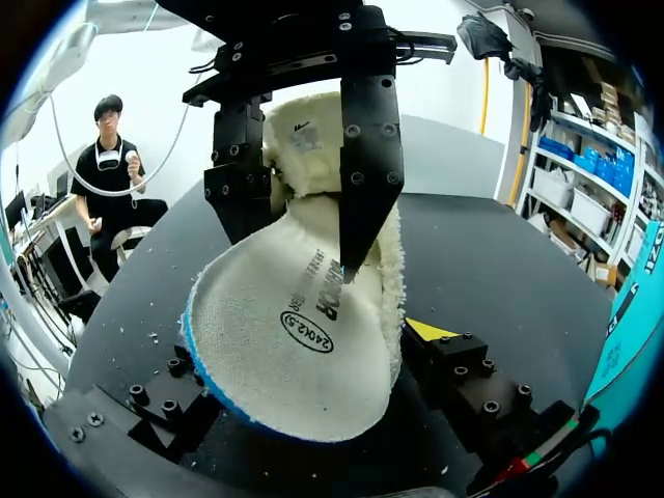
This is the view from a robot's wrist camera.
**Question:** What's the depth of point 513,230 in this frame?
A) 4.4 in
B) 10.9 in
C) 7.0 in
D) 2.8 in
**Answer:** B

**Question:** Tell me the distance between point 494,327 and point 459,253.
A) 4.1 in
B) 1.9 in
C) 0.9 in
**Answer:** A

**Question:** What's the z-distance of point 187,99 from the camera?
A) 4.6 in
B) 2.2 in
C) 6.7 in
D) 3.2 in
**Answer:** D

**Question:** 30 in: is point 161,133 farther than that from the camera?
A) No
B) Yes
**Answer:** B

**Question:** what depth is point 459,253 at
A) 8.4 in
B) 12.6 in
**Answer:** A

